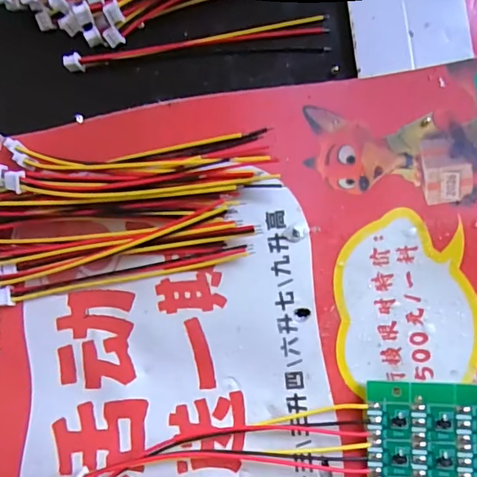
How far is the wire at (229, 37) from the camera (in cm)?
12.6
